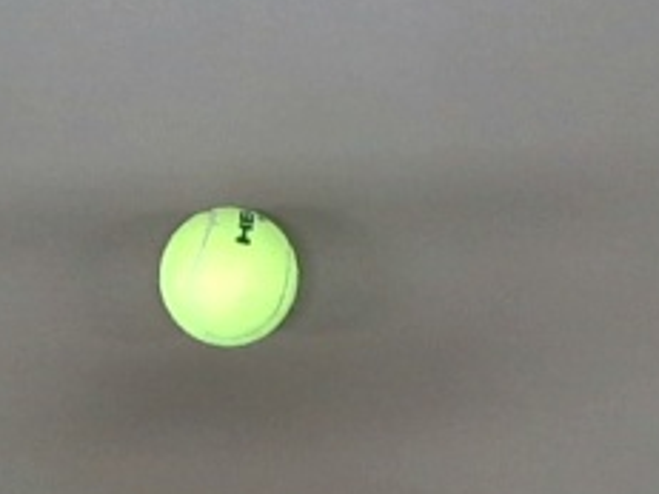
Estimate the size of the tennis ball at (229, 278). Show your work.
Real size: about 6.4 cm
Opposite edges: (229, 207), (229, 346)
Size in pixels = 346 - 207 = 139 px
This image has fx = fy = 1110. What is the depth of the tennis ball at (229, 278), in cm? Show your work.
Depth = focal length * real size / size in pixels = 1110 * 6.4 / 139 = 51.1 cm
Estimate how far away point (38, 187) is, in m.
0.556
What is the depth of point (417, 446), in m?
0.586
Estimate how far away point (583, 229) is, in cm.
56.2
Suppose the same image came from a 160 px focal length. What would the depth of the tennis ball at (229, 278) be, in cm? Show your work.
Depth = focal length * real size / size in pixels = 160 * 6.4 / 139 = 7.4 cm
